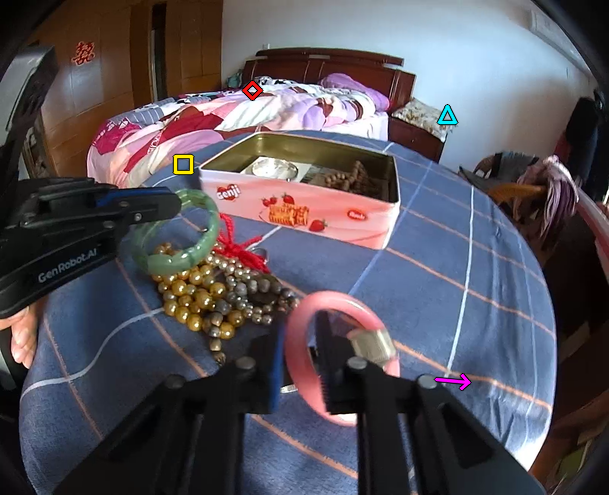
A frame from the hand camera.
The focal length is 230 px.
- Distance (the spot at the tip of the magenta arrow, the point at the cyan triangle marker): 2354 millimetres.
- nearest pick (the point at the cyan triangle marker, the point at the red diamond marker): The point at the red diamond marker.
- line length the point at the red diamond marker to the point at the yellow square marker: 1134 millimetres.
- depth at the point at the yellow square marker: 303 millimetres.
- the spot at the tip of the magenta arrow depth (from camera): 108 millimetres.
